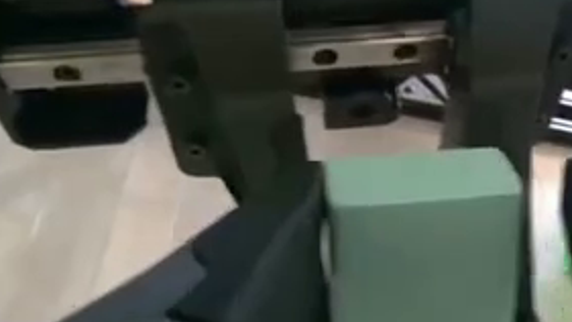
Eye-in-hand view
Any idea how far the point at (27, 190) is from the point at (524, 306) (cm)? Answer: 39.4
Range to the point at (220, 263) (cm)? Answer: 7.4
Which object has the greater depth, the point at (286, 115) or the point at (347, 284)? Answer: point at (286, 115)
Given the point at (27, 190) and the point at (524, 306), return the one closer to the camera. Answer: point at (524, 306)
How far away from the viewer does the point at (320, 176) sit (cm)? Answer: 10.1
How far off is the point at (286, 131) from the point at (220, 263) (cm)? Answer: 6.3
